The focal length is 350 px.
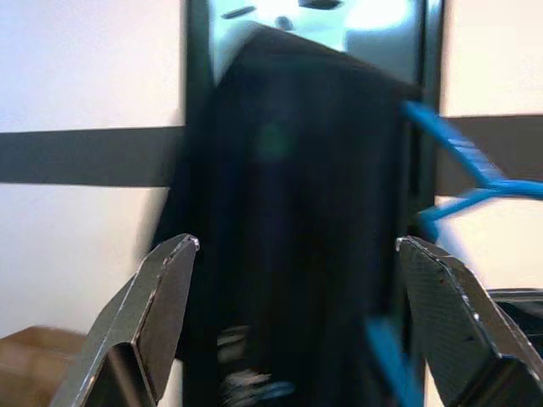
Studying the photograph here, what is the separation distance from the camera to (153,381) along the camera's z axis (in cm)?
7.2

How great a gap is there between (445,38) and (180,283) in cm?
103.6

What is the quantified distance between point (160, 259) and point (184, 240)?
1.2 cm

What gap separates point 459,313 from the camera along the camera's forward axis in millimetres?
77

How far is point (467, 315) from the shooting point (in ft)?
0.244

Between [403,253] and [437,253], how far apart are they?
0.056ft

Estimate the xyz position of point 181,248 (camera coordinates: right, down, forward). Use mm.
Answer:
(-25, 12, 94)

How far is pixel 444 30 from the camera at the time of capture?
2.922ft

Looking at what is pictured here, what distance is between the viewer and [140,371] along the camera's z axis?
0.226 feet

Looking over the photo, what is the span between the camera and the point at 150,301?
0.247ft

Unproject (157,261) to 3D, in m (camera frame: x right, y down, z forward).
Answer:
(-0.030, 0.015, 0.088)

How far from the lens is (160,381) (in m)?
0.074

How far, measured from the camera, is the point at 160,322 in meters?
0.076

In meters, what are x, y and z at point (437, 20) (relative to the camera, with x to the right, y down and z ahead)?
(0.432, -0.481, 0.895)

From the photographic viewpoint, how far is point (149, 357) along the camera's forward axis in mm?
71
